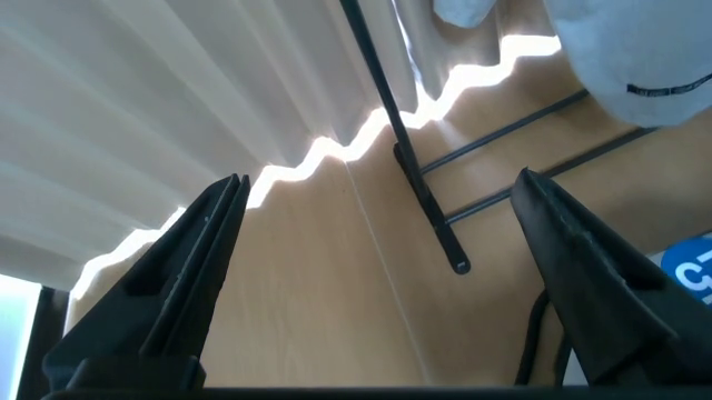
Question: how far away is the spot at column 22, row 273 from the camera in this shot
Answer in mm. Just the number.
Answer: 1030

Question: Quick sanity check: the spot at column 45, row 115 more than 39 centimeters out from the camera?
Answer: yes

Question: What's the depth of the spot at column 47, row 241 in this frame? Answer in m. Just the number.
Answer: 0.99

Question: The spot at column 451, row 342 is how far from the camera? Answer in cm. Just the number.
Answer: 73

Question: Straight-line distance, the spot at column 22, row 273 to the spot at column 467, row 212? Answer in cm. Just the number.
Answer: 124

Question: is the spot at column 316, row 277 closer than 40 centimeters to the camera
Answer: no

